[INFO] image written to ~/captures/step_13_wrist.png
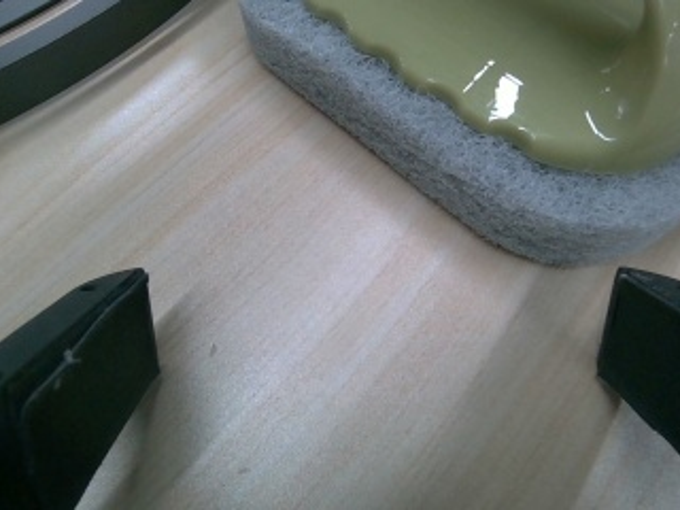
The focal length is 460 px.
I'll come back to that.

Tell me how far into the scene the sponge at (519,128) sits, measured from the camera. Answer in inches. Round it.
approximately 4 inches
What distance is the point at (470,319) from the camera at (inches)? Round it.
approximately 4 inches
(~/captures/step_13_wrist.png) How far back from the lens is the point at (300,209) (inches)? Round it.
approximately 4 inches
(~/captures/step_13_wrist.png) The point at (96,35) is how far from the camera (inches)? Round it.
approximately 5 inches
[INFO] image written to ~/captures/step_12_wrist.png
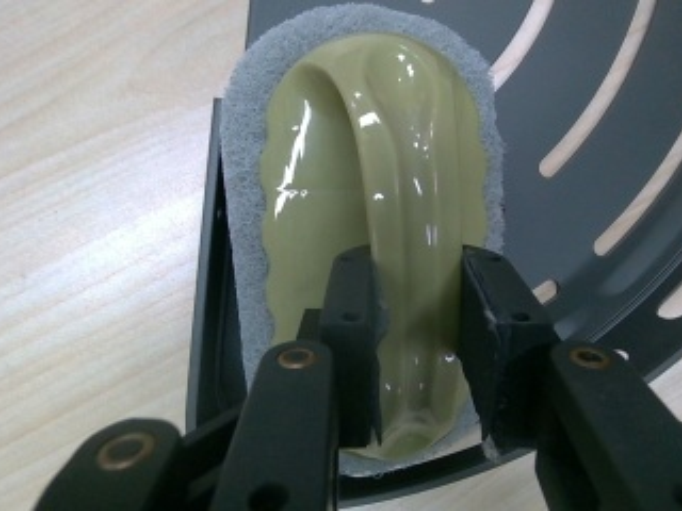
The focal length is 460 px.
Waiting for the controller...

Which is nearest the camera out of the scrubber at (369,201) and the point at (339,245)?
the scrubber at (369,201)
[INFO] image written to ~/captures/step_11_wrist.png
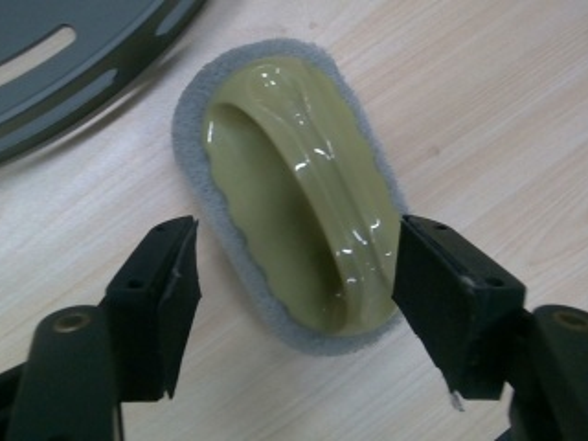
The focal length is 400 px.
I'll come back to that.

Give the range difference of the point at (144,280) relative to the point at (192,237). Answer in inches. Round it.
approximately -1 inch
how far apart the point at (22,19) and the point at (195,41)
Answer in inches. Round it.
approximately 3 inches
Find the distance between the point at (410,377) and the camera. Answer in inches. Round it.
approximately 8 inches
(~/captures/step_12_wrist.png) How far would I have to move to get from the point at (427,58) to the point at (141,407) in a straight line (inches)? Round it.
approximately 6 inches
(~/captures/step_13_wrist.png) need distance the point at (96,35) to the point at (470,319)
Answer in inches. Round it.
approximately 5 inches
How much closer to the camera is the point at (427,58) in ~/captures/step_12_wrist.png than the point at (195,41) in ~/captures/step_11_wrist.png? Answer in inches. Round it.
3 inches
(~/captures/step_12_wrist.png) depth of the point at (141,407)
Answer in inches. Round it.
approximately 7 inches
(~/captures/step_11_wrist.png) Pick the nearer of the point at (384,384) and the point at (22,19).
the point at (22,19)
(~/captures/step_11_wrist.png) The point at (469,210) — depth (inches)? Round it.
approximately 8 inches
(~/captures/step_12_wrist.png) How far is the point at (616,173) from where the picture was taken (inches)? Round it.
approximately 7 inches
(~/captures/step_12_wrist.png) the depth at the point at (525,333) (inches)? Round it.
approximately 3 inches
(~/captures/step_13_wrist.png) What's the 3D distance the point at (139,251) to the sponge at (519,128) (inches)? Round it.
approximately 3 inches
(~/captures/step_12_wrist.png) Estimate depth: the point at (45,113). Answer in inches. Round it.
approximately 7 inches
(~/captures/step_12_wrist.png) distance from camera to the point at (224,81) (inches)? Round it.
approximately 7 inches
